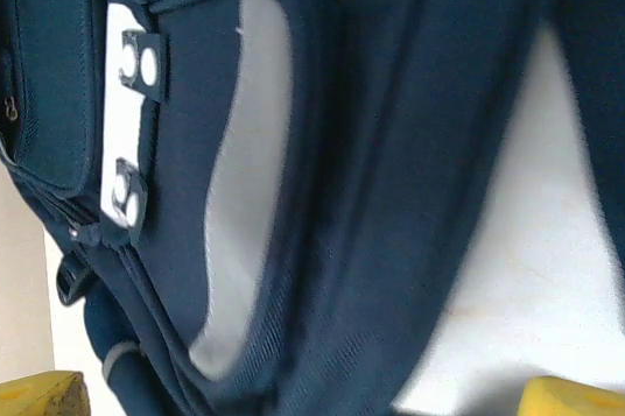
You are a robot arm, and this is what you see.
> What is the lateral distance, with direction, from the gripper tips to the bag at <370, 184>?
Right: 1.3 centimeters
> Forward gap along the tool axis between gripper tips and the bag at <370, 184>?
1.9 centimeters
> Up or down relative to the camera picture to get the arm pointing at the bag at <370, 184>?
Up
